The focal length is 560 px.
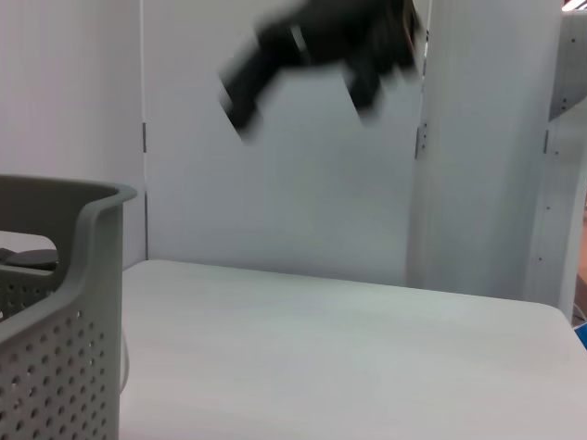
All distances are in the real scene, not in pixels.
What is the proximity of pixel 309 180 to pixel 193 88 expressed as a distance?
0.673 feet

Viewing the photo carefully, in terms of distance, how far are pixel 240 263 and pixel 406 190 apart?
262 millimetres

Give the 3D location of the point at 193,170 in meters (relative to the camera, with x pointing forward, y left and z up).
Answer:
(0.812, 0.144, 0.071)

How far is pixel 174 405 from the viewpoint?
17.90 inches

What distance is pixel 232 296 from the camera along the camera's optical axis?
70.1 cm

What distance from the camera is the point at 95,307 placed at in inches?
11.34

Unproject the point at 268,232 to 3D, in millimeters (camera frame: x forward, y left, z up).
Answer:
(814, 36, -19)

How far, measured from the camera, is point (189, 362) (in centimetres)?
52.7

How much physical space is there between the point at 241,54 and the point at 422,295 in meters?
0.40

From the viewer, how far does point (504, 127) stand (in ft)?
2.46

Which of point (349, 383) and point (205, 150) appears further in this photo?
point (205, 150)

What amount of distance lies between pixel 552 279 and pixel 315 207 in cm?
109.6

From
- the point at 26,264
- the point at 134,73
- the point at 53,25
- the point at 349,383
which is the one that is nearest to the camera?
the point at 26,264

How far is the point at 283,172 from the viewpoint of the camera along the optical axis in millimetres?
792

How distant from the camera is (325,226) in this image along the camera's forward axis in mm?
799

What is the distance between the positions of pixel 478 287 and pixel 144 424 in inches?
20.99

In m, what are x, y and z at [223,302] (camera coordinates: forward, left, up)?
(0.682, 0.085, -0.100)

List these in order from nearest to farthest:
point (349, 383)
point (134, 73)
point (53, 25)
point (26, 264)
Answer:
1. point (26, 264)
2. point (349, 383)
3. point (53, 25)
4. point (134, 73)

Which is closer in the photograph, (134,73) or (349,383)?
(349,383)

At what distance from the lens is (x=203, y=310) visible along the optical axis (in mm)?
653

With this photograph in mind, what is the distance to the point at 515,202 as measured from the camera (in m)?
0.79

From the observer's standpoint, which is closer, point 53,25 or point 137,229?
point 53,25

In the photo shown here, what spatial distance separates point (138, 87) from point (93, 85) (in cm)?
10.5
